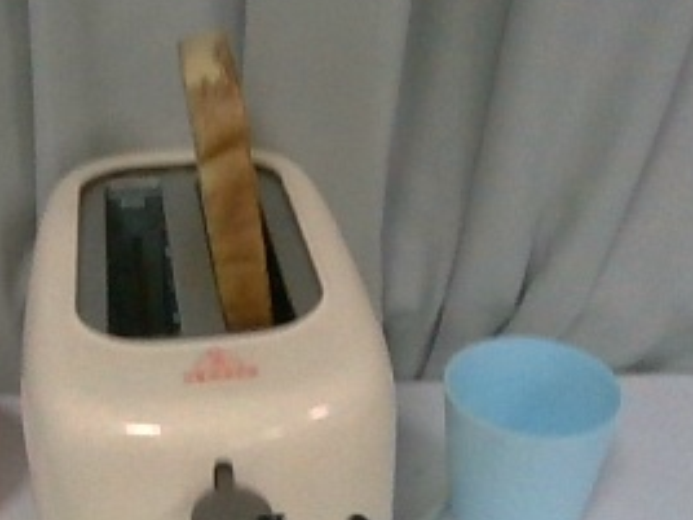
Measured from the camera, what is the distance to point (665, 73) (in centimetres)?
48.7

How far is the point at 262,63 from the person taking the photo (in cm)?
44.7

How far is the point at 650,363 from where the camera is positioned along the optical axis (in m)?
0.61

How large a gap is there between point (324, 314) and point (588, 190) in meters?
0.21

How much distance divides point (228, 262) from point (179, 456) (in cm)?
8.5

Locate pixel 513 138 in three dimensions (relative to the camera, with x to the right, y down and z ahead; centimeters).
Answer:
(7.4, -5.5, 49.2)

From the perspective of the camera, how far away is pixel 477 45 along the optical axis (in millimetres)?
482

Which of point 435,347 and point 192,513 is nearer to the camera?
point 192,513

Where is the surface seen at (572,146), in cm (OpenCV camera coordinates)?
(10.3, -5.3, 50.6)

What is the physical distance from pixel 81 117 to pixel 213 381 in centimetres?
18.5

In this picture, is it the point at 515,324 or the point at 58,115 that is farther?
the point at 515,324

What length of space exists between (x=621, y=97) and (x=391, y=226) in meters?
0.12

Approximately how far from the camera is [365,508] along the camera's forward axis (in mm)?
340

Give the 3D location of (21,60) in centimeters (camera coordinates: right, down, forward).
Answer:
(-14.5, -8.9, 44.7)

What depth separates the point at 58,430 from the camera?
0.31 metres

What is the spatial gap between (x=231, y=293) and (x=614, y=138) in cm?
22.1

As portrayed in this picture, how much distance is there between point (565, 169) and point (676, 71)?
64mm

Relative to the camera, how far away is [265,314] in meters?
0.38

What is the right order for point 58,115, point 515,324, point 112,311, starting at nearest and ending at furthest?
point 112,311 < point 58,115 < point 515,324

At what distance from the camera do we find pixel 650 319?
1.918 feet

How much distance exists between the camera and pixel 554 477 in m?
0.45

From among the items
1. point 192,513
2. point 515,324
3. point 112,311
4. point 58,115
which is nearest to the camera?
point 192,513
